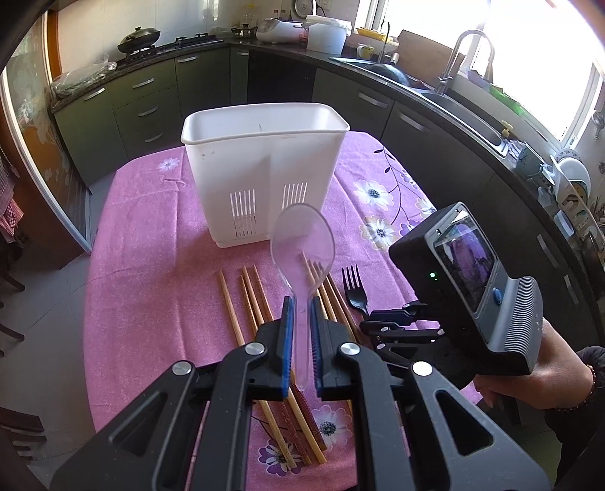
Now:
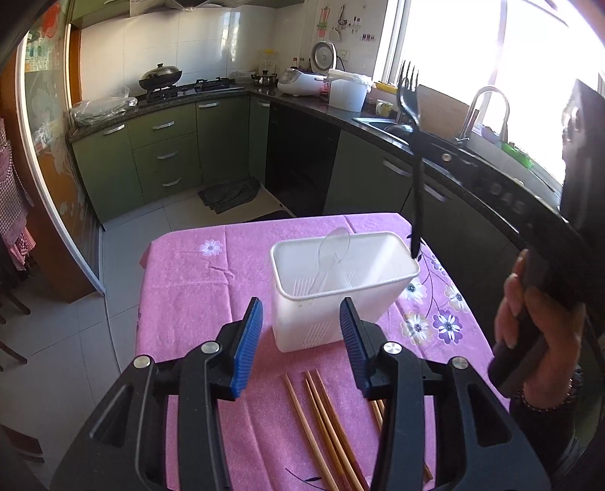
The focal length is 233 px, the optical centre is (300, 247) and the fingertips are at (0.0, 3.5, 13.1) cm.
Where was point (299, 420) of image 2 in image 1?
[230, 323]
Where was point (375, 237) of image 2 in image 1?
[304, 108]
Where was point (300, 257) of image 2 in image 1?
[220, 125]
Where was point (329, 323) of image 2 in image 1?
[253, 191]
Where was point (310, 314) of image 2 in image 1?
[221, 171]
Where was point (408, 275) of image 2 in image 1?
[334, 129]
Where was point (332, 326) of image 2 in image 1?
[259, 198]
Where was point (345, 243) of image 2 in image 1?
[269, 114]
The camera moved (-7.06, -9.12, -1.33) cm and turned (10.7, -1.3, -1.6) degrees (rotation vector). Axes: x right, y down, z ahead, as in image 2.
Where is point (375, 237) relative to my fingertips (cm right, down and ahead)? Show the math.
In image 1: (304, 108)
Lens distortion: too large to triangulate
Depth by eye ≈ 24.3 cm
Right of the camera ≈ 8.1 cm
Down from the camera ≈ -1.1 cm
From the fingertips = (right, down, depth) − fingertips = (8.1, -1.1, 24.3) − (0.0, 3.5, 13.1) = (8.1, -4.6, 11.2) cm
If I closed now, would that point be between the fingertips? no
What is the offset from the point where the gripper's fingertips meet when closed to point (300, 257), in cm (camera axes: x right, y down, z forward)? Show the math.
In image 1: (220, 125)
Lens distortion: too large to triangulate
Depth by eye ≈ 23.1 cm
Right of the camera = (x − centre x) × depth ÷ focal length = (300 − 300) × 23.1 ÷ 233 = 0.0 cm
Down from the camera = (y − centre y) × depth ÷ focal length = (257 − 247) × 23.1 ÷ 233 = 1.0 cm
From the fingertips = (right, down, depth) − fingertips = (0.0, 1.0, 23.1) − (0.0, 3.5, 13.1) = (0.0, -2.5, 10.0) cm
If I closed now, would that point be between the fingertips? no
